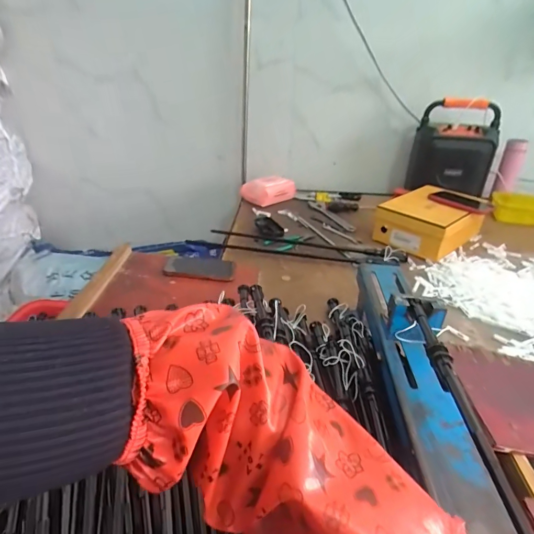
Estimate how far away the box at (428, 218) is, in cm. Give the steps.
Edge pixels: (378, 204), (470, 239)
Real span ≈ 26.5 cm
Apparent span = √((470 - 378)² + (239 - 204)²) = 98 px
Focal length ≈ 370 px
Distance = focal length × real span / apparent span = 370 × 26.5 / 98 = 100.1 cm
